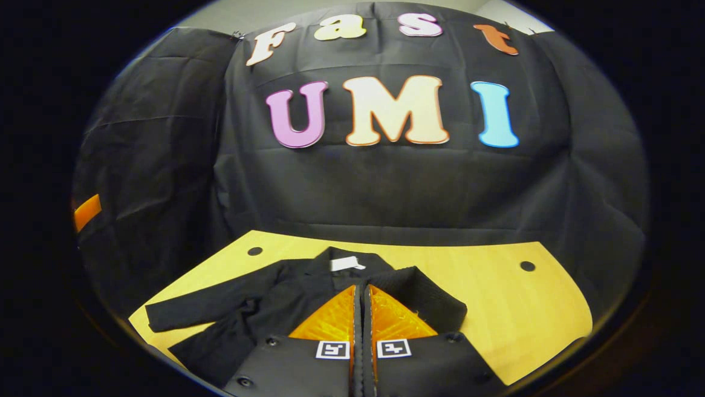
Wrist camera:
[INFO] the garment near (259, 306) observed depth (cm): 31.2
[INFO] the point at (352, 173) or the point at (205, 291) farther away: point at (352, 173)
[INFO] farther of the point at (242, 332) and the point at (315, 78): point at (315, 78)
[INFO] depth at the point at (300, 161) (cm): 78.1
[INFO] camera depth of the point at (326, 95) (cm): 67.9
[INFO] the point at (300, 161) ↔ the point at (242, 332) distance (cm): 70.3
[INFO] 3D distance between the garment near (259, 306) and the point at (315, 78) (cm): 87.5
